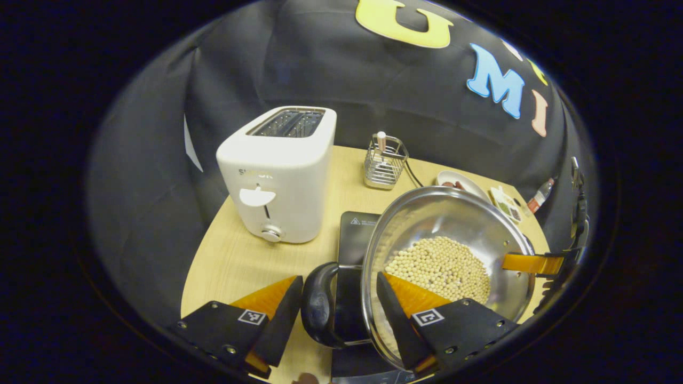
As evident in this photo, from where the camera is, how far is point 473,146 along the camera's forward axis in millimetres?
543

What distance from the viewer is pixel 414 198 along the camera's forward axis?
20.2cm

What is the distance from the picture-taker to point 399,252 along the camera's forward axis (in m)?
0.219

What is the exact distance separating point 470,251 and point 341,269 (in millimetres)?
231

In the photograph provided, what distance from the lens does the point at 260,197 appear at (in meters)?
0.172

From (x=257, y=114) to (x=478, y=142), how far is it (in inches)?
34.79

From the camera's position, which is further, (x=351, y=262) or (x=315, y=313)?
(x=351, y=262)

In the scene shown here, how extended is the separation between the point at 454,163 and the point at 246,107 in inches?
34.05

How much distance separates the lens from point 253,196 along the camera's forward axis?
0.171 metres

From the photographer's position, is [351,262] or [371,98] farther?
[371,98]

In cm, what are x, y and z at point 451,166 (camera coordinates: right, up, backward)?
(49.5, 14.8, -63.5)

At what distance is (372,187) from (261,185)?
30.2 cm

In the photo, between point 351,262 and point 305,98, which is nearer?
point 351,262

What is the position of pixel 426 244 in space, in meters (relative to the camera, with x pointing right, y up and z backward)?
(0.135, -0.087, -0.233)

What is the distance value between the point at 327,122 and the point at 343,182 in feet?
0.661

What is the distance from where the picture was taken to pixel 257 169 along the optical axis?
0.159 m

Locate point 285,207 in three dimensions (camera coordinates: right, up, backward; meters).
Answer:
(-0.068, -0.017, -0.203)

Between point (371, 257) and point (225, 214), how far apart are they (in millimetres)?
315

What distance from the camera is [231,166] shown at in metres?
0.156

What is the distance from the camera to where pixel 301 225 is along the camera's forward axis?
23.7 cm

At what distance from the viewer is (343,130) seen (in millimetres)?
542

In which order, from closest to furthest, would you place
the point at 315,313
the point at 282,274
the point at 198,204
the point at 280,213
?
1. the point at 315,313
2. the point at 280,213
3. the point at 282,274
4. the point at 198,204

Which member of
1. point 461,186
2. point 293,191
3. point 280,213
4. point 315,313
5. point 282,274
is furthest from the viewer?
point 461,186
